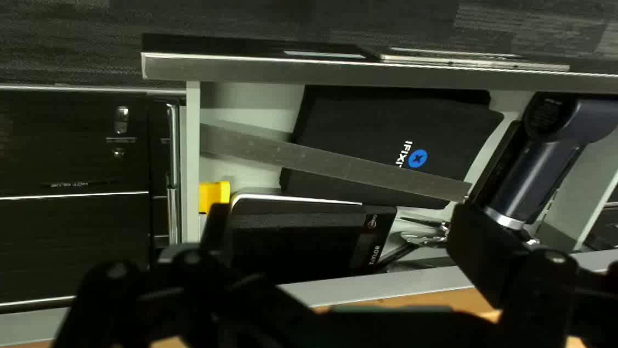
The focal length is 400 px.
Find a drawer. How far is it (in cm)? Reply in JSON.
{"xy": [12, 143], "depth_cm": 32.9}
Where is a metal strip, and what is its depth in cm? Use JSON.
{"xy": [222, 141], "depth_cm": 36.9}
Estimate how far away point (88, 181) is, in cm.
35.7
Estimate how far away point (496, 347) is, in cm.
7.3
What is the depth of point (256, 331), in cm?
8.3
